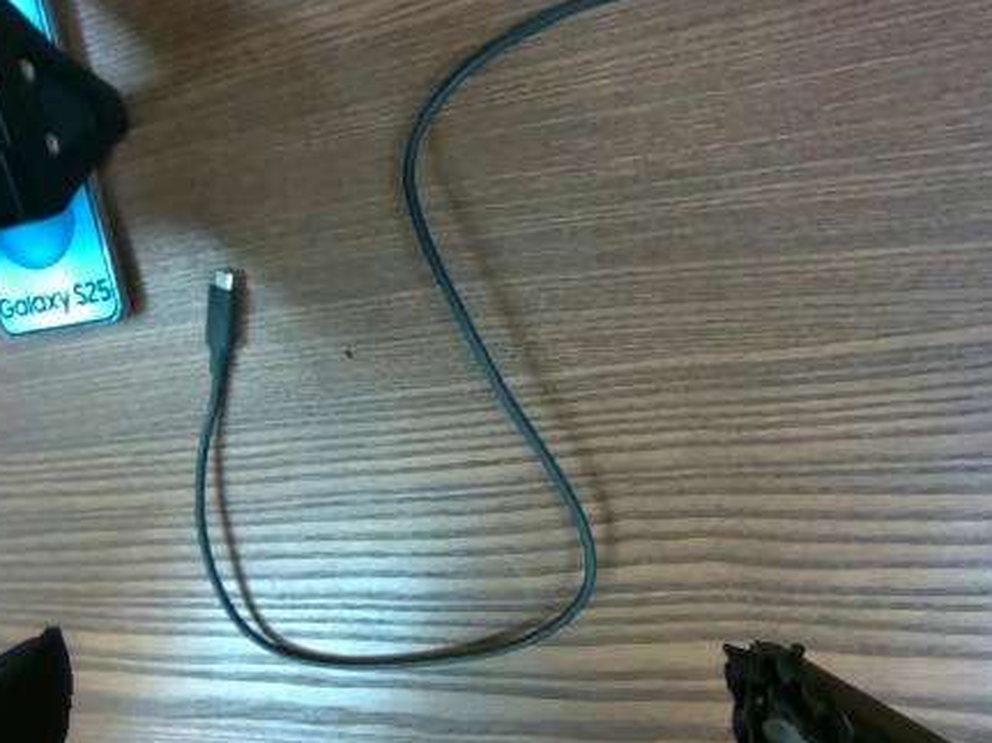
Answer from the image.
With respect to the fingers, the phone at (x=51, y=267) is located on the left.
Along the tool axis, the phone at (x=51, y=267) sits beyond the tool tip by 22cm.
